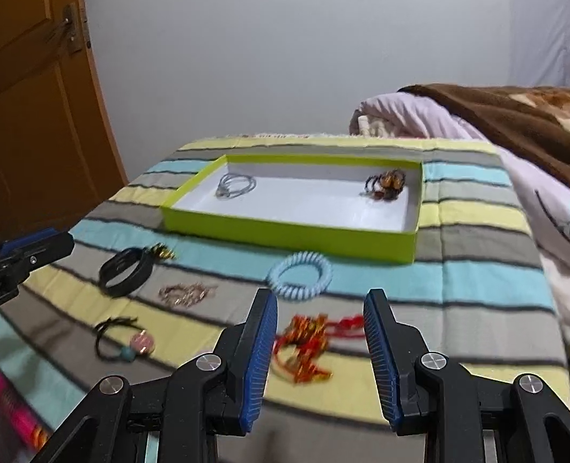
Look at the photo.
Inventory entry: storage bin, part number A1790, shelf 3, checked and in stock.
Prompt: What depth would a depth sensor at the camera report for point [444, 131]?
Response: 582 millimetres.

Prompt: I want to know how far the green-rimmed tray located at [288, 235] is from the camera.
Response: 303 millimetres.

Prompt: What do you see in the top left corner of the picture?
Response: It's a brown wooden door.

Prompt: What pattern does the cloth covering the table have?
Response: It has wide stripes in grey, yellow and light blue.

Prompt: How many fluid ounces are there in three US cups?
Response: Three US cups hold 24 US fluid ounces.

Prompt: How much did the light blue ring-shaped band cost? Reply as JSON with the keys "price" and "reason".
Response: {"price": null, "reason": "I can't tell what it cost from a photo."}

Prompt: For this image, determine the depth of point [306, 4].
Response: 1161 millimetres.

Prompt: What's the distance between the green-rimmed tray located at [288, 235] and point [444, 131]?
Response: 465 millimetres.

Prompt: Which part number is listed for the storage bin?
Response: The storage bin's part number is A1790.

